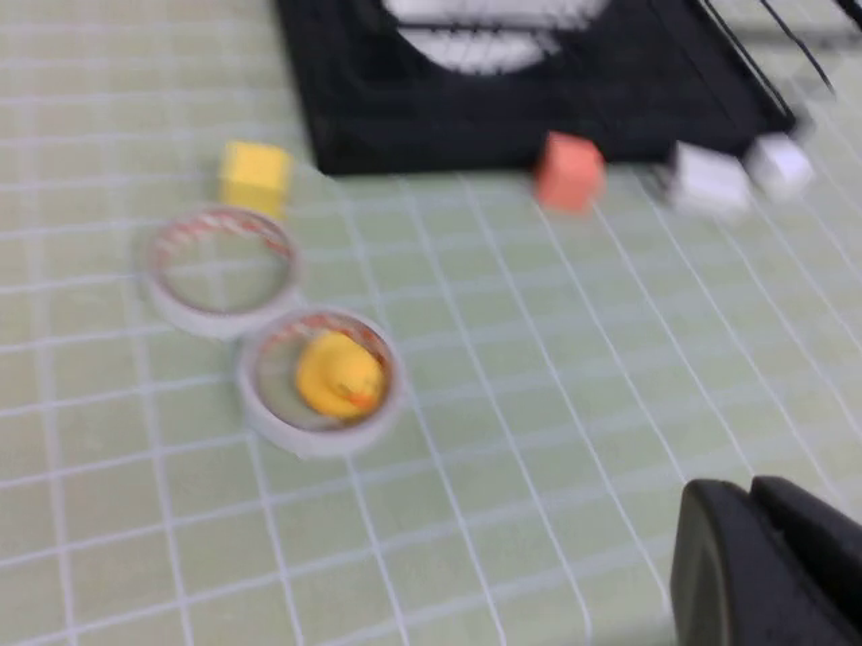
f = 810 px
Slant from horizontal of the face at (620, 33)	1°
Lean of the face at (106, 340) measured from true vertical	90°
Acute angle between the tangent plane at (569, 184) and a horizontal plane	88°
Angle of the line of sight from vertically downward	39°
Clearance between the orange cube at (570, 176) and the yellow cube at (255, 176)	7.0 inches
